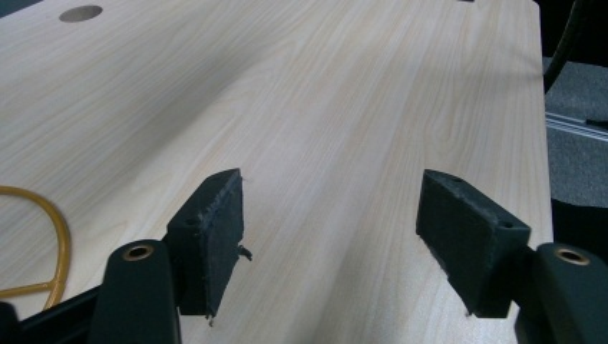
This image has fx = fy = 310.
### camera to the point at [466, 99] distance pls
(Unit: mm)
Around 264 millimeters

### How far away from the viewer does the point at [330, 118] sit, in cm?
Around 25.0 centimeters

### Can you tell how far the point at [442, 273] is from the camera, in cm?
Around 16.8 centimeters

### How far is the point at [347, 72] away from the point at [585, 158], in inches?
Around 48.9 inches

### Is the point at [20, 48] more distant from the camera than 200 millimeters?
Yep

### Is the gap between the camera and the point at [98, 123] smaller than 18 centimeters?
Nope

